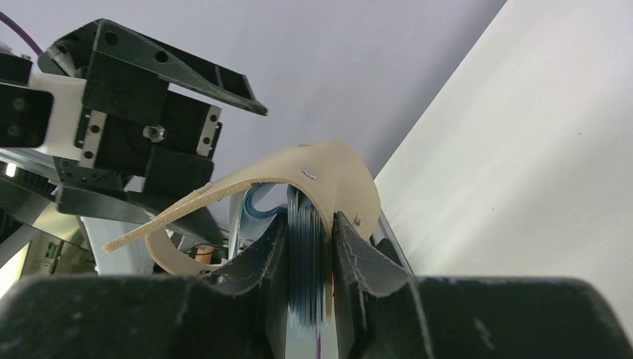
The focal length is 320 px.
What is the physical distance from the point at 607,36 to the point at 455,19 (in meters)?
0.285

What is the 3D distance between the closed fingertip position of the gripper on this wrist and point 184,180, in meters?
0.156

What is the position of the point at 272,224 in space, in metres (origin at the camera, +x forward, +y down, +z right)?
(0.122, 0.017, -0.016)

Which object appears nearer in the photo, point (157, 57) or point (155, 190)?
point (157, 57)

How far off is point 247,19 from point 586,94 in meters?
0.524

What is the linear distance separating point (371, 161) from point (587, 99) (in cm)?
42.9

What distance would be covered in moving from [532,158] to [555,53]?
0.159 meters

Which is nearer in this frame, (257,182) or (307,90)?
(257,182)

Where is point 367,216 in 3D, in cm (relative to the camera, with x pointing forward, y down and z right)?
(19.2, 2.1, 3.1)

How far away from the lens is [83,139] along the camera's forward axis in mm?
228

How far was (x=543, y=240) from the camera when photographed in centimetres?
34.2

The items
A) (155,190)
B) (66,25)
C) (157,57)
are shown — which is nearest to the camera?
(157,57)

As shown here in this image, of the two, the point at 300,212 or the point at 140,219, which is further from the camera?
the point at 140,219

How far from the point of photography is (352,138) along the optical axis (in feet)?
2.366

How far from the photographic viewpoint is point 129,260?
1.353 ft

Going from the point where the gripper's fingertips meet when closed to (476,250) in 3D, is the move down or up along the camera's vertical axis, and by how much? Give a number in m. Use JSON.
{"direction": "down", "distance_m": 0.072}

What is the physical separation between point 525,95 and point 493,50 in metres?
0.144

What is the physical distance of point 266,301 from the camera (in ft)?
0.245

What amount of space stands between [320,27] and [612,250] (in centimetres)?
53.6

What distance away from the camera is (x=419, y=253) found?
500 millimetres

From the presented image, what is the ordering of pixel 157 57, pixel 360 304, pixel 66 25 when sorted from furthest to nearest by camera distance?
1. pixel 66 25
2. pixel 157 57
3. pixel 360 304

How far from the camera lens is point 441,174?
1.743 feet

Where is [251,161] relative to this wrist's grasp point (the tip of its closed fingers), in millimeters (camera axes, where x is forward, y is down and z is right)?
(578, -61, -142)

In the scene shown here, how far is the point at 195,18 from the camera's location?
57.7 centimetres

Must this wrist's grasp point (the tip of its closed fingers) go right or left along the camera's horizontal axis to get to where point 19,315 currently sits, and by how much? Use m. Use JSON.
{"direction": "left", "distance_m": 0.028}

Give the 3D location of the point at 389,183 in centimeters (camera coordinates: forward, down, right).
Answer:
(65.9, 0.6, 15.2)

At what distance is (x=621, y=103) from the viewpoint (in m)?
0.332
